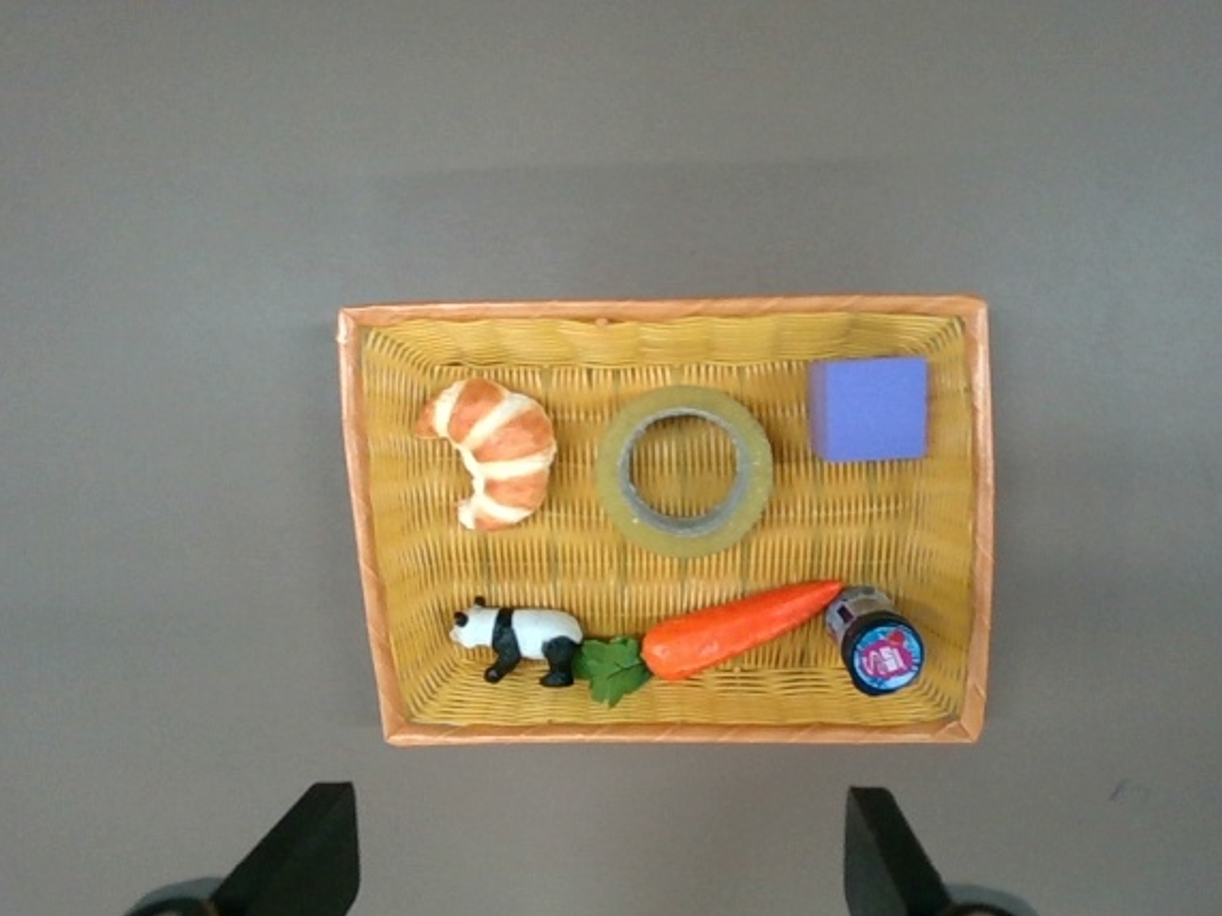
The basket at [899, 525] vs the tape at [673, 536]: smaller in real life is the tape.
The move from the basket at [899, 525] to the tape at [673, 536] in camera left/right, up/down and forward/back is 15.8 centimeters to the left, 0.7 centimeters down and 4.1 centimeters back.
